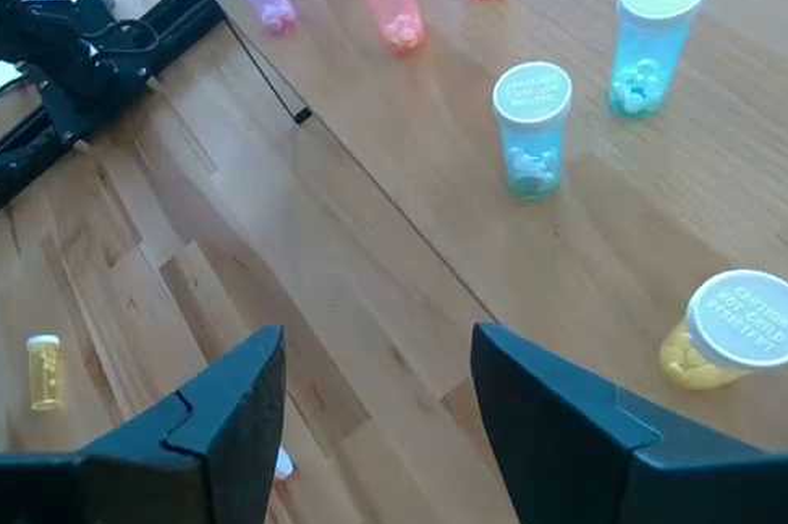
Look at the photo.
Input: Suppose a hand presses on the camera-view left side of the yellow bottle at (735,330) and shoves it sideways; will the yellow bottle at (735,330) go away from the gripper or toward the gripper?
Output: away from the gripper
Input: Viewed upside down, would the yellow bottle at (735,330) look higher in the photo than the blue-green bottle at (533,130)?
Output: yes
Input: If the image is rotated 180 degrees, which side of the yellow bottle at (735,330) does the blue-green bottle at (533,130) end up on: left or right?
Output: right
